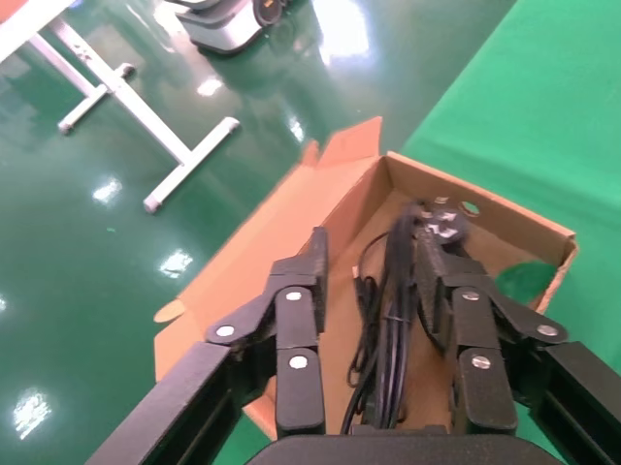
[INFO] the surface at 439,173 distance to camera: 0.364 m
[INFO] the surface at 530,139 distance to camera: 0.392 m
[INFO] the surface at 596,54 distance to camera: 0.407 m
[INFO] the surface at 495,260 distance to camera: 0.350 m
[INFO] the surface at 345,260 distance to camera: 0.414 m
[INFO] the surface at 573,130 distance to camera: 0.379 m
